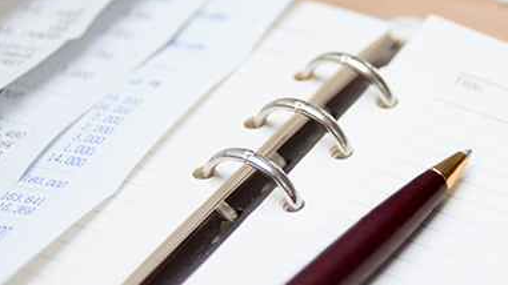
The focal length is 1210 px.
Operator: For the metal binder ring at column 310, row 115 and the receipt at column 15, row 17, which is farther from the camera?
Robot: The receipt is further away.
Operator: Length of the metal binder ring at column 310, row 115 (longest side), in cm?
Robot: I'd guess 2.1 cm.
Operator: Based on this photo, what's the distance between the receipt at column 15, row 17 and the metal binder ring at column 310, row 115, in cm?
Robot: About 8.9 cm, straight-line.
